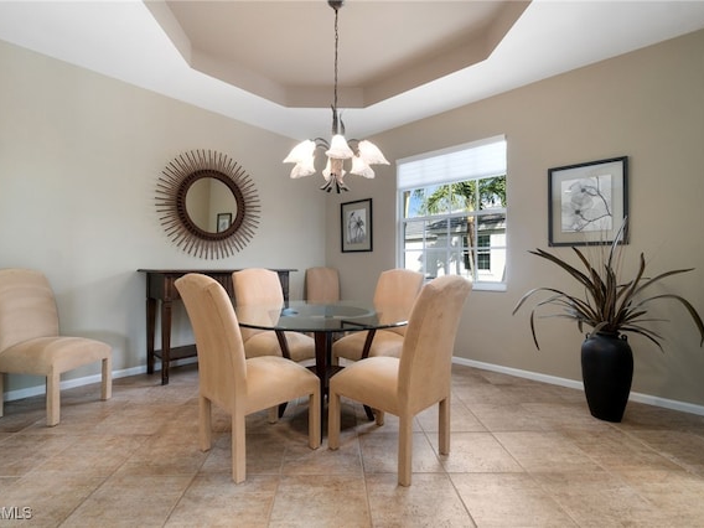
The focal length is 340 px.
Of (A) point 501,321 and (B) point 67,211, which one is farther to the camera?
(A) point 501,321

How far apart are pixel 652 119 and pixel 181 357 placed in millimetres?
4221

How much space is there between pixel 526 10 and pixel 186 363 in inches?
163

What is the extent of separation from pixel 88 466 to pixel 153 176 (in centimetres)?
252

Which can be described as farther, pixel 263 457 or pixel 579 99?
pixel 579 99

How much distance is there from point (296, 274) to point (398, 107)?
2.38m

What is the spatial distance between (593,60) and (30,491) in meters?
4.50

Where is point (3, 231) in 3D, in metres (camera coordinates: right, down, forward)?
(-2.59, -0.24, 2.44)

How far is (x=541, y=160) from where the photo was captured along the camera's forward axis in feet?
10.2

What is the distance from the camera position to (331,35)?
2.82 metres

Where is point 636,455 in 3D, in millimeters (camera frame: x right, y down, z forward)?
(1532, 1033, 1873)

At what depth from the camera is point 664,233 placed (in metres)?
2.54

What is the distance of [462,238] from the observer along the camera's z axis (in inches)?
144

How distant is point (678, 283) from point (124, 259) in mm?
4470

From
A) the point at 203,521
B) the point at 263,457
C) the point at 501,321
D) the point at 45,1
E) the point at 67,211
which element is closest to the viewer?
the point at 203,521

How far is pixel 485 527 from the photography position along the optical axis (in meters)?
1.33

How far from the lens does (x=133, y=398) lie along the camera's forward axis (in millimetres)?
2567

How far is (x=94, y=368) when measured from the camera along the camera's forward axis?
2894mm

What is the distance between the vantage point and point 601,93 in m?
2.79

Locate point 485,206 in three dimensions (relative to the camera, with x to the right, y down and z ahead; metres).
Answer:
(1.36, -0.59, 3.52)

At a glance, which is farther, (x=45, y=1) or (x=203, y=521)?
(x=45, y=1)

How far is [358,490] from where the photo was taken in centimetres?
154

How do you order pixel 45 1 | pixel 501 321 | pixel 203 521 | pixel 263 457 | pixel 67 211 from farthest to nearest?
pixel 501 321
pixel 67 211
pixel 45 1
pixel 263 457
pixel 203 521
